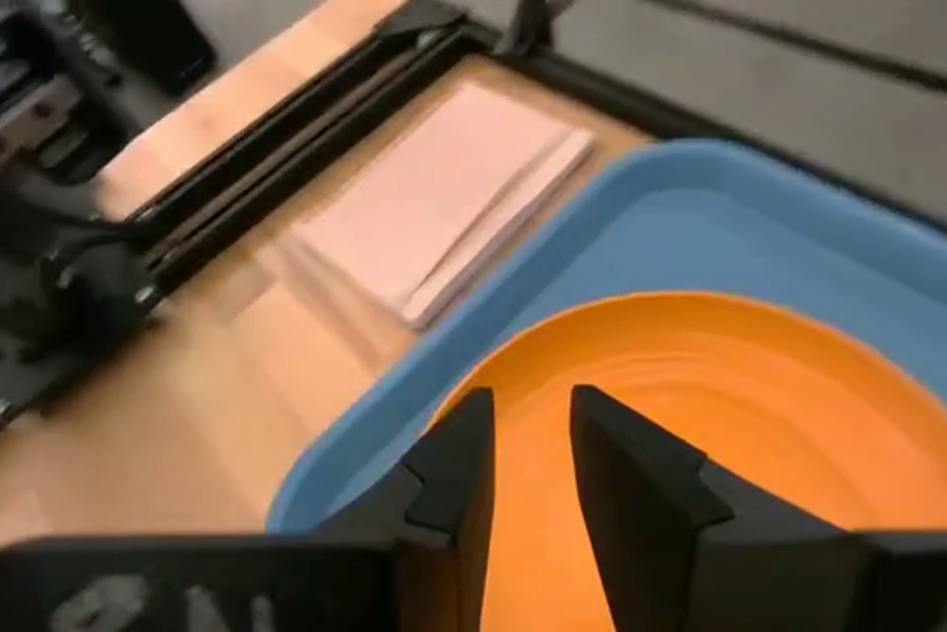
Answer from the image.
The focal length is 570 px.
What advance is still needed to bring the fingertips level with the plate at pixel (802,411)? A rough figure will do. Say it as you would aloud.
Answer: thirteen centimetres
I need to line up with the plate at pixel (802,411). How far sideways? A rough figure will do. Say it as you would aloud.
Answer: right thirteen centimetres
